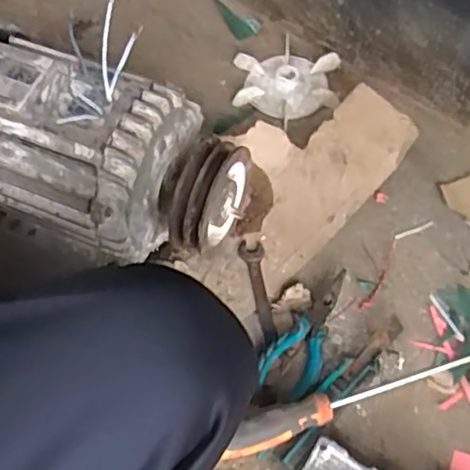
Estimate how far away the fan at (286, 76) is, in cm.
73.8
